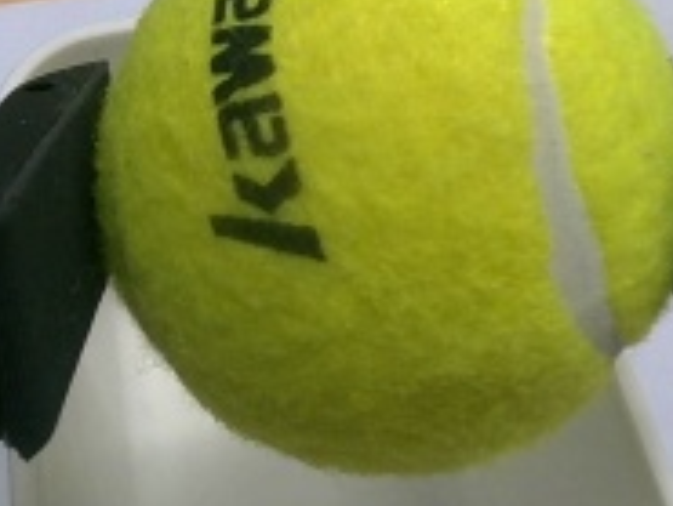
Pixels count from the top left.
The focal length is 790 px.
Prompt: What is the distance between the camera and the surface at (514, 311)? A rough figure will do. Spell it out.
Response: Seventy-five millimetres.

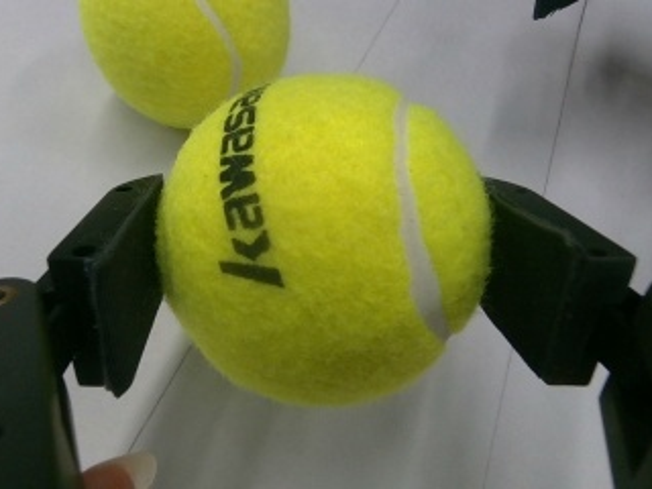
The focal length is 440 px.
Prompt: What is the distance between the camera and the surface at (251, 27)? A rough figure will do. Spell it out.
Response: One hundred twenty-one millimetres.

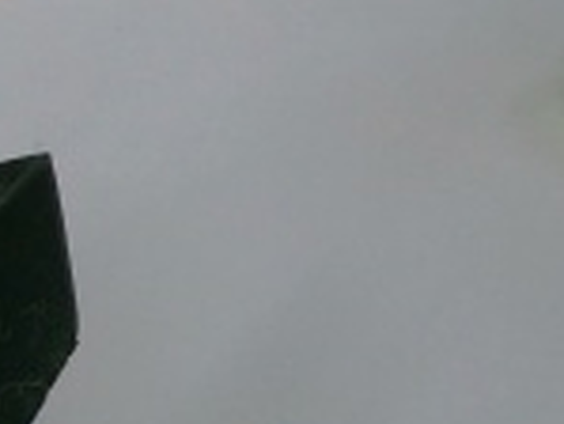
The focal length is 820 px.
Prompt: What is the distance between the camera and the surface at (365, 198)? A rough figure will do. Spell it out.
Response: Two hundred ninety-eight millimetres.

